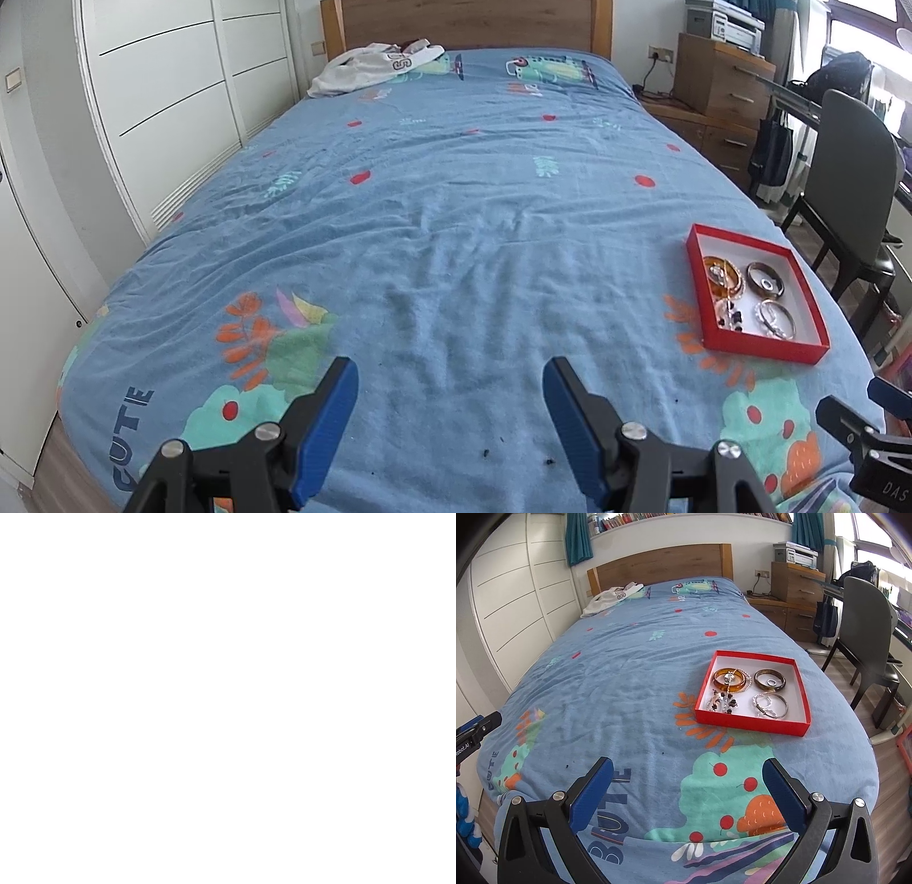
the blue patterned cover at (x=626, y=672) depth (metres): 0.455
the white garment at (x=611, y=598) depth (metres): 1.232
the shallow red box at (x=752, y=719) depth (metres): 0.271
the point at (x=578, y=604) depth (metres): 1.591
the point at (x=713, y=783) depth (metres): 0.236
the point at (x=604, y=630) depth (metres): 0.772
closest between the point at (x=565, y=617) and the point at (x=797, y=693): point at (x=797, y=693)
